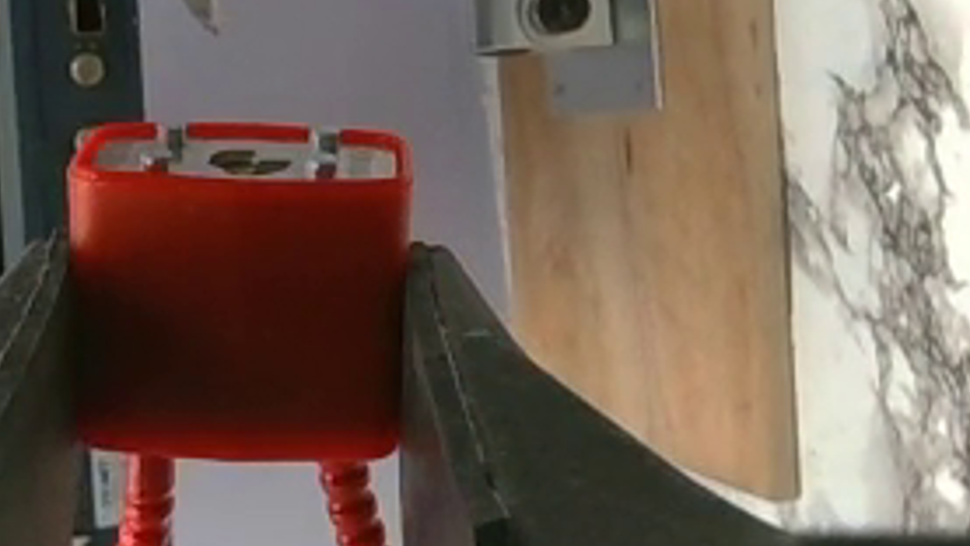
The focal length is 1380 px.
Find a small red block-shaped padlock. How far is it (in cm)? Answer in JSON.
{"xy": [243, 250], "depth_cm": 13.1}
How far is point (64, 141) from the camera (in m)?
0.45
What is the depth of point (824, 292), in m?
0.57
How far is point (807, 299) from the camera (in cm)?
58.0
